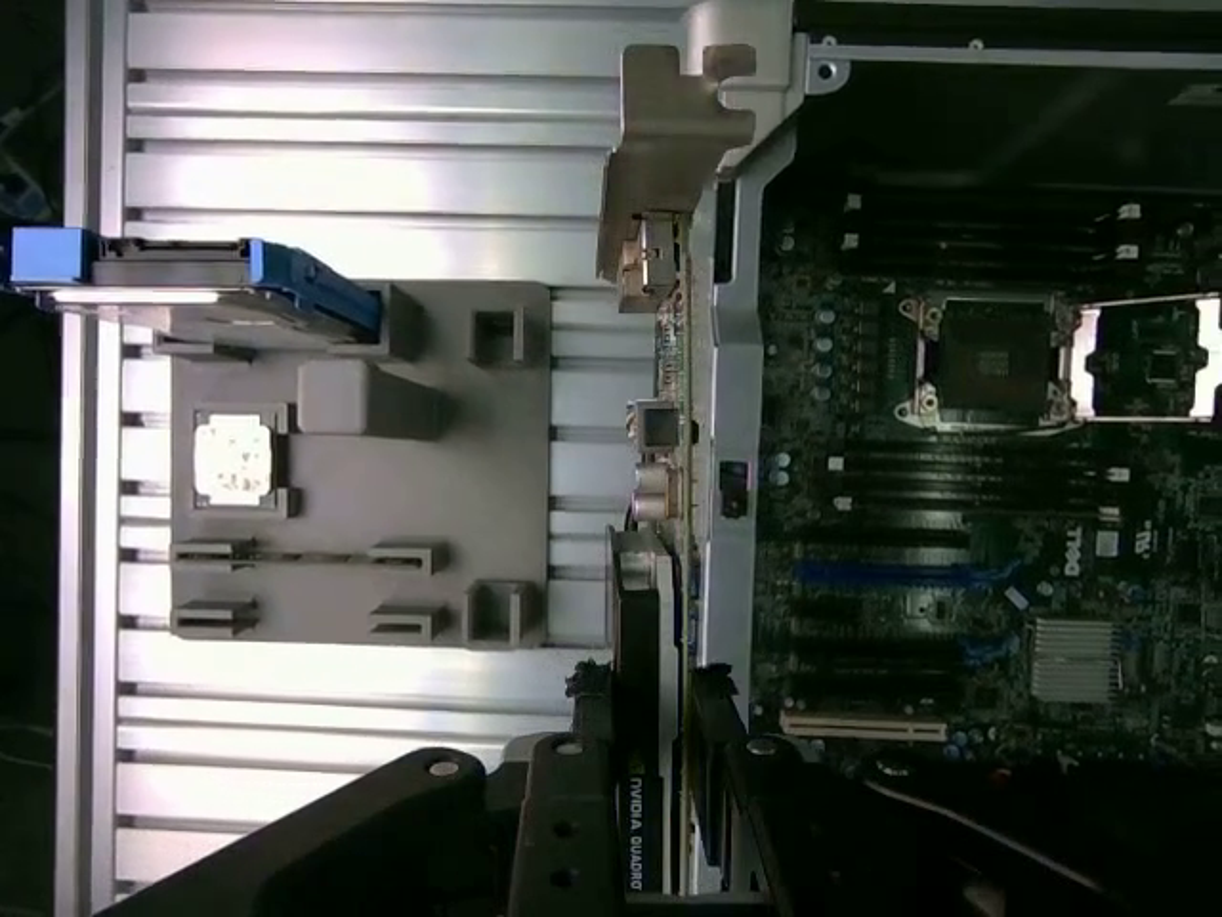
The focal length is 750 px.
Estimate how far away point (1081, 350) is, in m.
0.392
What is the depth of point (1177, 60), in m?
0.253
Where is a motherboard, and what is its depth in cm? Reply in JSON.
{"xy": [990, 491], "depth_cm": 40.4}
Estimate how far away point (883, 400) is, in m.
0.405
